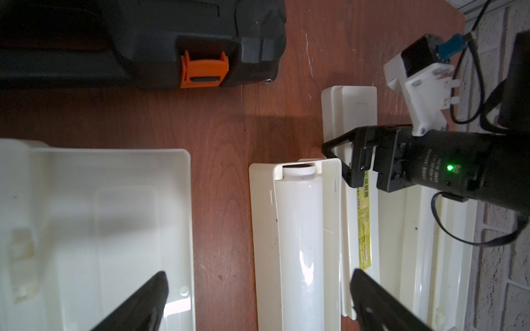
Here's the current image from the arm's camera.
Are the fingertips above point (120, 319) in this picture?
yes
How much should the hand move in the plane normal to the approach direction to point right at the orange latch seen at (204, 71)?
4 cm left, then 9 cm up
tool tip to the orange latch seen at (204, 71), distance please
14 cm
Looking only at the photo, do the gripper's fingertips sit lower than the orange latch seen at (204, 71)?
yes
